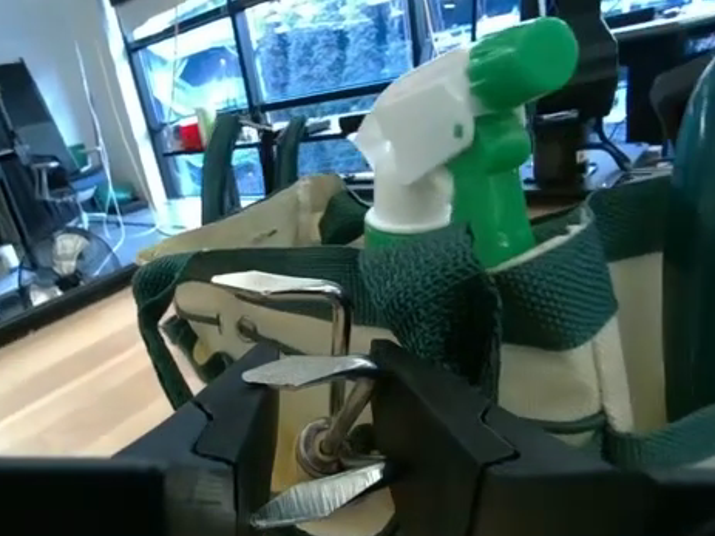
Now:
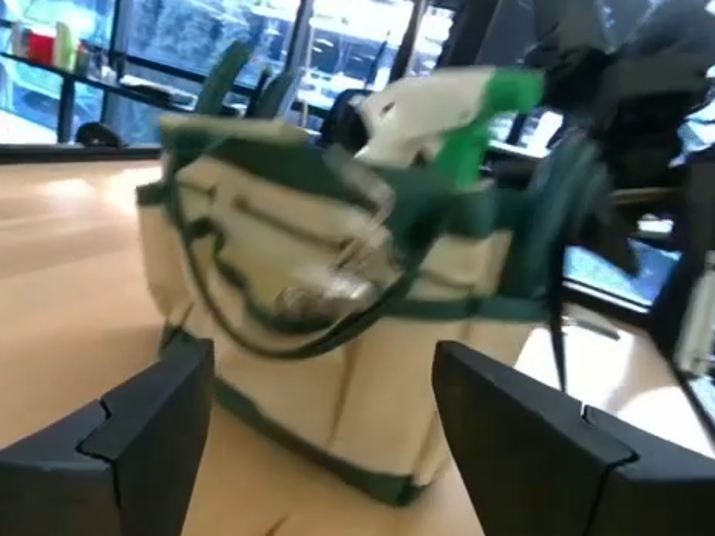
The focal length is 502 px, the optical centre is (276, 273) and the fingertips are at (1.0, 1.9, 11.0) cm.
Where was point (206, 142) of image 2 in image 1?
[173, 270]
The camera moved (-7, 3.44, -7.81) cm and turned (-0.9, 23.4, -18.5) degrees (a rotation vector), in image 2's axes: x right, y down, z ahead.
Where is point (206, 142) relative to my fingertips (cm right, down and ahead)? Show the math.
Same point in image 1: (173, 270)
Lens distortion: small
Without the rotation = (173, 270) rotated by (0.9, -23.4, 18.5) degrees = (-62, 184)
Parallax in x = -62 - 206 = -268 px
Pixels from centre = -62 - 276 = -338 px
Depth = (focal length * move right - pixels from centre * move ahead) / parallax = (502 * (-7) - (-338) * (-7.81)) / (-268) = (-3514 - 2639.78) / (-268) = -6153.78 / (-268) = 23.0 cm
Right of the camera = (x - centre x) * depth / focal length = (206 - 276) * 23.0 / 502 = -3.2 cm
Down from the camera = (y - centre y) * depth / focal length = (142 - 273) * 23.0 / 502 = -6.0 cm
Offset = (right, down, depth) - fingertips = (-3.2, -6.0, 23.0) - (1.0, 1.9, 11.0) = (-4.2, -7.9, 12.0) cm
Between the fingers? no
